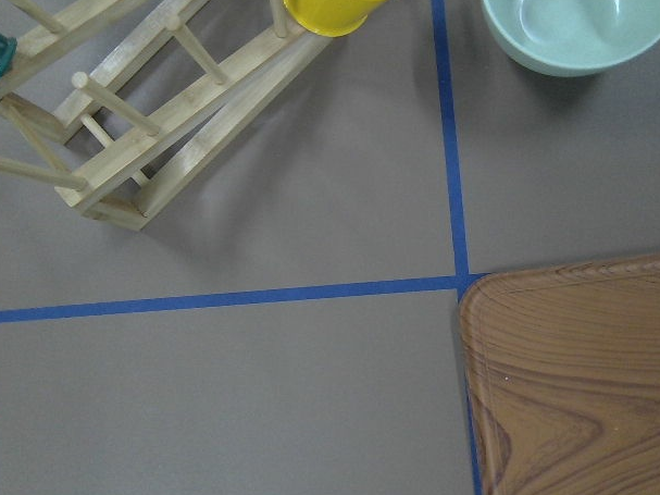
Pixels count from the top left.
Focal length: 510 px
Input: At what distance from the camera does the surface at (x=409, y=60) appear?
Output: Looks like 39.7 centimeters.
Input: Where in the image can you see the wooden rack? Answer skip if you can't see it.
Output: (x=148, y=125)
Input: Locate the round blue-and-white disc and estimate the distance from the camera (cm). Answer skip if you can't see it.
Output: skip
